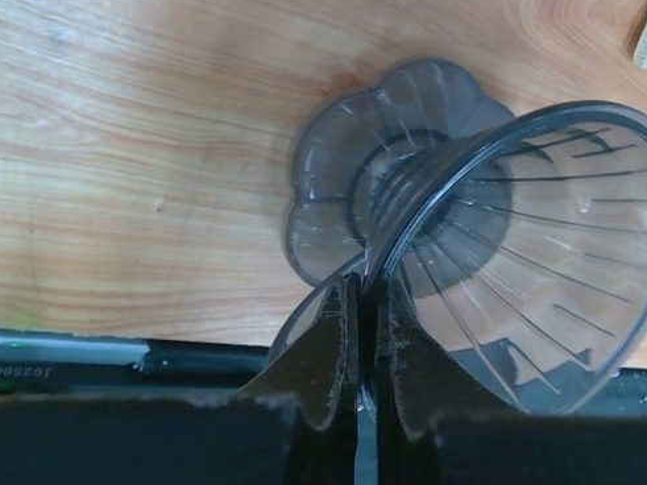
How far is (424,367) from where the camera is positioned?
0.086 m

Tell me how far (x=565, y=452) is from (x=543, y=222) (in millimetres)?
161

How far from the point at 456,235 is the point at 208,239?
0.089 m

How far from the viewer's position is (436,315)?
0.586 ft

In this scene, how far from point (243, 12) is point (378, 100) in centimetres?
5.1

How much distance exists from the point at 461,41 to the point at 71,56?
0.123m

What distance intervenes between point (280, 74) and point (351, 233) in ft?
0.202

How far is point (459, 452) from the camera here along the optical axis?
32mm

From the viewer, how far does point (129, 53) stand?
0.171 meters

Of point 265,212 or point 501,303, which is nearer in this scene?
point 501,303

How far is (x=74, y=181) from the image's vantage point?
0.189 meters

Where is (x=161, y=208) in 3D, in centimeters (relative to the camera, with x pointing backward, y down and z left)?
(-20.2, -1.2, 5.5)

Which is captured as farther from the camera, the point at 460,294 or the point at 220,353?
the point at 220,353

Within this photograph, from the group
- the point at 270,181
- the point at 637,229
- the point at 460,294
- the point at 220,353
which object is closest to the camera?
the point at 637,229

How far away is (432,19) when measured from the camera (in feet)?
0.602

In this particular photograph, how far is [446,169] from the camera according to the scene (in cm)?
12.1

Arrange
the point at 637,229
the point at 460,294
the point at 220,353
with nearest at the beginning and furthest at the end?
the point at 637,229
the point at 460,294
the point at 220,353

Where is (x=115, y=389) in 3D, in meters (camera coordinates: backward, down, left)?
(-0.235, 0.058, 0.082)

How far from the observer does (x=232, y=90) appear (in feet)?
0.602

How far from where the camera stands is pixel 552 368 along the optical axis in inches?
6.89

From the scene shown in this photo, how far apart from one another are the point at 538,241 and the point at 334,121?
0.079m

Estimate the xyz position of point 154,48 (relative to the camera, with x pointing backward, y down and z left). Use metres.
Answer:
(-0.171, -0.058, 0.050)

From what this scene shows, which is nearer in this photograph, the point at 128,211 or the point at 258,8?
the point at 258,8
